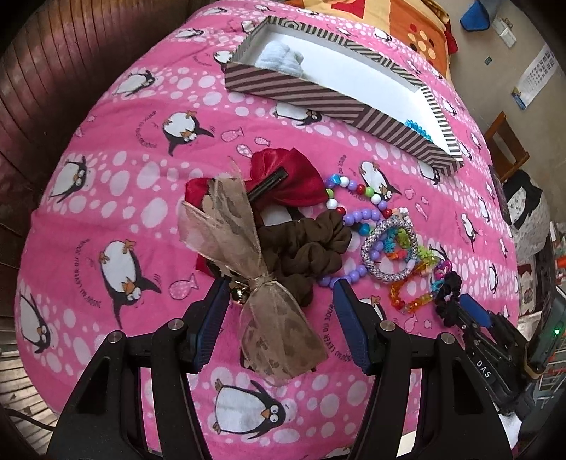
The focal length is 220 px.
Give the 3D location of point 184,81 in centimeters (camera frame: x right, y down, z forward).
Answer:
(-10.5, -16.4, 17.9)

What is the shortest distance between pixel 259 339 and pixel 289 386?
0.06 m

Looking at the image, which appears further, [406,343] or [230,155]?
[230,155]

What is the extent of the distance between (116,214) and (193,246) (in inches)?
3.03

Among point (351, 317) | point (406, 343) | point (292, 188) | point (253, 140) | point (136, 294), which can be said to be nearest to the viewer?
point (406, 343)

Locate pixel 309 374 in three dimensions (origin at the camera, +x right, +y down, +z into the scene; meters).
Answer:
(0.021, 0.100, 0.129)

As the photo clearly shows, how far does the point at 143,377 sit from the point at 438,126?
1.584ft

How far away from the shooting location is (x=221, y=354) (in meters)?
0.12

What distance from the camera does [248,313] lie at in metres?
0.10

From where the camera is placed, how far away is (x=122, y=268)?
0.390ft

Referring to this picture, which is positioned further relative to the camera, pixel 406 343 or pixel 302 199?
pixel 302 199

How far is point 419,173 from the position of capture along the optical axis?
227mm

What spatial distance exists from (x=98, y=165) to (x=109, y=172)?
1.7 cm

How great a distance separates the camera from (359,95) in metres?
0.25

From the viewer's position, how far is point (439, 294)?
158 mm

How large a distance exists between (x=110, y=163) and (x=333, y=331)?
0.22m

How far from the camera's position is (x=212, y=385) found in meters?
0.11

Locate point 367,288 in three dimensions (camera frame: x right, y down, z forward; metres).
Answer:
(0.069, 0.045, 0.161)

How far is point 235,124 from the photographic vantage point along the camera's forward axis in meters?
0.18

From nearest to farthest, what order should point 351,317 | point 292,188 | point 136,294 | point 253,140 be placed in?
point 351,317 < point 136,294 < point 292,188 < point 253,140

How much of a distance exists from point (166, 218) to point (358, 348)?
0.14 metres

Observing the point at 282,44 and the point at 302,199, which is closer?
the point at 302,199

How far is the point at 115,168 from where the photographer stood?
0.14 meters
